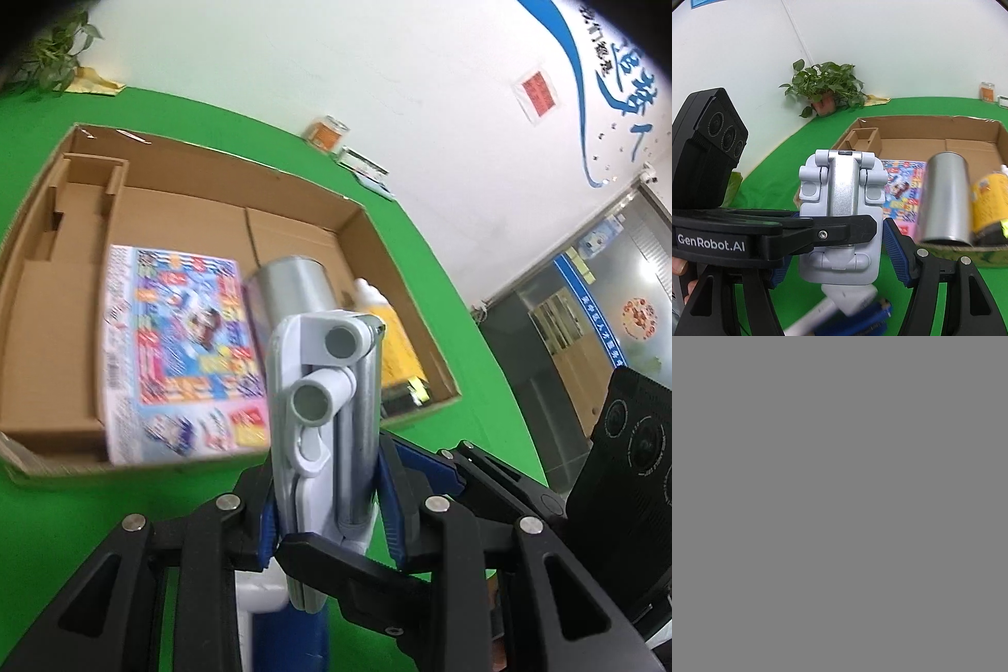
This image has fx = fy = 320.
[request] Which one is less deep in the scene, the point at <90, 413> or the point at <322, 104>? Answer in a sentence.
[reply] The point at <90, 413> is nearer.
[request] Which one is less deep in the scene, the colourful flat pack @ <164, 341> or the point at <206, 251>? Answer in a sentence.
[reply] The colourful flat pack @ <164, 341> is nearer.
[request] Which one is less deep in the scene, the point at <327, 447> or the point at <184, 475>? Answer in a sentence.
[reply] The point at <327, 447> is nearer.
